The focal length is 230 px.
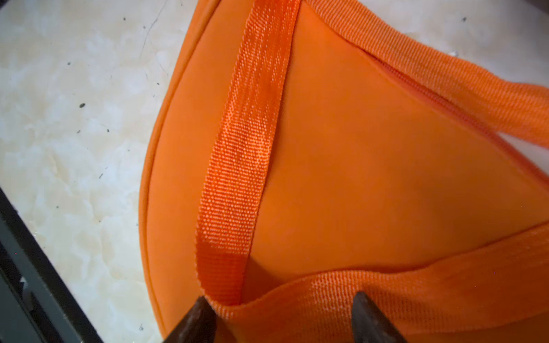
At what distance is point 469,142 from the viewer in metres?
0.105

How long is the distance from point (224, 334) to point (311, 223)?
0.061 m

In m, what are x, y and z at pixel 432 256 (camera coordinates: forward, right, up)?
(0.099, 0.071, -0.035)

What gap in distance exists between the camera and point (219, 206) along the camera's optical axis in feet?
0.372

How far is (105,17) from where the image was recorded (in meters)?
0.163

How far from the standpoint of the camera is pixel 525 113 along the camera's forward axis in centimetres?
9.8

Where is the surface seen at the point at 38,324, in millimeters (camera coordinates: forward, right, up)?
(133, -132, -81)

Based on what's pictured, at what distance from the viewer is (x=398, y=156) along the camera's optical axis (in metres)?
0.109

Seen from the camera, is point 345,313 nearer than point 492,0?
Yes

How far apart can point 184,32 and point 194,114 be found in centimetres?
5.6

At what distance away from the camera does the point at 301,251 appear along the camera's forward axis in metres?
0.109

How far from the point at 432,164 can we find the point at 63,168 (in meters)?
0.211

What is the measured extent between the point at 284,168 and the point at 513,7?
144 millimetres

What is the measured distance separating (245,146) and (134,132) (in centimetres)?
7.5

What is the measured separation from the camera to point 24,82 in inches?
6.50

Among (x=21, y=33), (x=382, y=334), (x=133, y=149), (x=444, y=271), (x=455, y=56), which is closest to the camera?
(x=382, y=334)

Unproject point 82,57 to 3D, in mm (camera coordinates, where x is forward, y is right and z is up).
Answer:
(160, -128, 71)

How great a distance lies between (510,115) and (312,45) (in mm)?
99

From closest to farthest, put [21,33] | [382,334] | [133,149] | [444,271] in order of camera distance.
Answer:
[382,334], [444,271], [133,149], [21,33]

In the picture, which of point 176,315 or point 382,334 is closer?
point 382,334

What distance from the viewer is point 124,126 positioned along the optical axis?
14.6 centimetres

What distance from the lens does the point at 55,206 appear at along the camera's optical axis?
0.145 metres

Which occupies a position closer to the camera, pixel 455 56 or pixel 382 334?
pixel 382 334
